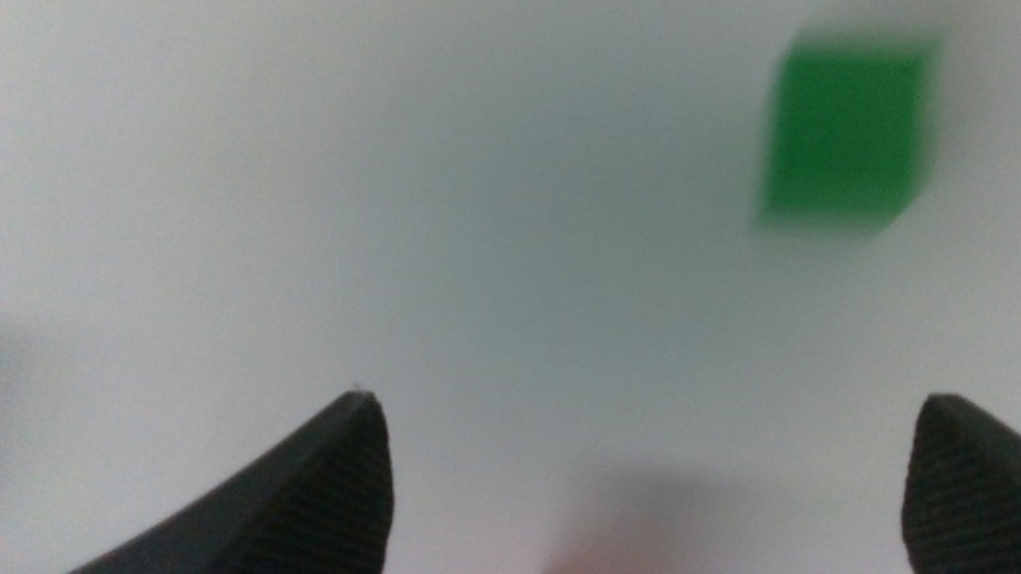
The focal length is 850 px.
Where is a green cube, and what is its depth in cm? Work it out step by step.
Position in the image: (845, 154)
Opposite edges: (773, 124), (922, 138)
Span in pixels = sqrt((922 - 773)^2 + (138 - 124)^2) = 150 px
True span ≈ 4.9 cm
Depth = focal length * true span / span in pixels = 850 * 4.9 / 150 = 27.8 cm
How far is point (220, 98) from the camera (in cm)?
35.8
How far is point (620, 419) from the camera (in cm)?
32.5
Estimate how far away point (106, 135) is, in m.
0.361
